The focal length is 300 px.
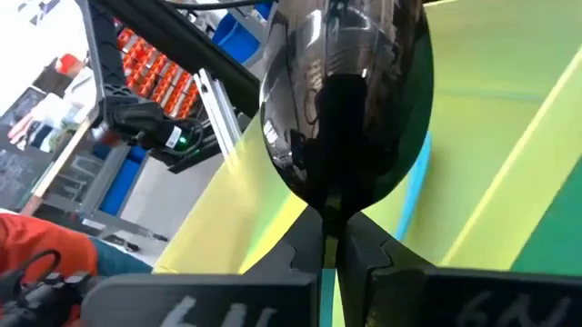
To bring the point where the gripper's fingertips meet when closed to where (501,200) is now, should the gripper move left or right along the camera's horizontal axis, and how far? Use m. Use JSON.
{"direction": "right", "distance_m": 0.055}

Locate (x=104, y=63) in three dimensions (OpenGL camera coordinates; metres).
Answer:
(-0.296, 0.159, -0.454)

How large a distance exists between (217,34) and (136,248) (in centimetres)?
209.7

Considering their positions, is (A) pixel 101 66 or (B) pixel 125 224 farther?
(B) pixel 125 224

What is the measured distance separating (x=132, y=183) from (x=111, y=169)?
0.645 ft

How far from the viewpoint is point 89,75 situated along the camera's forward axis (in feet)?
8.390

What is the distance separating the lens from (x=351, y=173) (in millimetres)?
80

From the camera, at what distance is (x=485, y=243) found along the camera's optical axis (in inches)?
3.93

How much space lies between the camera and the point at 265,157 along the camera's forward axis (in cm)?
25.4

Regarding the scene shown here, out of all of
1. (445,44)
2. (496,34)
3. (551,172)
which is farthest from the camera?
(445,44)

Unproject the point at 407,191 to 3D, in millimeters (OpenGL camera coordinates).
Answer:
(70, -16, -182)

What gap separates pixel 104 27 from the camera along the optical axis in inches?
18.23

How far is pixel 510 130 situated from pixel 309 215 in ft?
0.445

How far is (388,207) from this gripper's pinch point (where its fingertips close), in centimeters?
9.1

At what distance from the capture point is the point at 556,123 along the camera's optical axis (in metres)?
0.093

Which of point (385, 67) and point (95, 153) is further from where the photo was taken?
point (95, 153)

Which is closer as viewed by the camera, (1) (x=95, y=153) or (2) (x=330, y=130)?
(2) (x=330, y=130)

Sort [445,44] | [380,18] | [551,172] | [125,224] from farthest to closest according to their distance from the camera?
[125,224], [445,44], [551,172], [380,18]

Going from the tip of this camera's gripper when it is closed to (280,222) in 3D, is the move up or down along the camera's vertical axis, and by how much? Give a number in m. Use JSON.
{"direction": "down", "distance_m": 0.032}

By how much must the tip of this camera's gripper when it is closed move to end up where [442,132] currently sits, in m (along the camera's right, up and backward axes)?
(0.084, 0.039, -0.077)

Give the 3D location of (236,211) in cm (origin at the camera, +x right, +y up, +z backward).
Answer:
(-5.0, -4.0, -25.7)

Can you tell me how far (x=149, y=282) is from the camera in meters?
0.035

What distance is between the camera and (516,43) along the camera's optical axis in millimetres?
134

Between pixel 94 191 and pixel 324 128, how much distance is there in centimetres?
275.4

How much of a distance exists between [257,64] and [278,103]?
7.083ft

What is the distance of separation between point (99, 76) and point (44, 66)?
324.7 cm

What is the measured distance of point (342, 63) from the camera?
70 millimetres
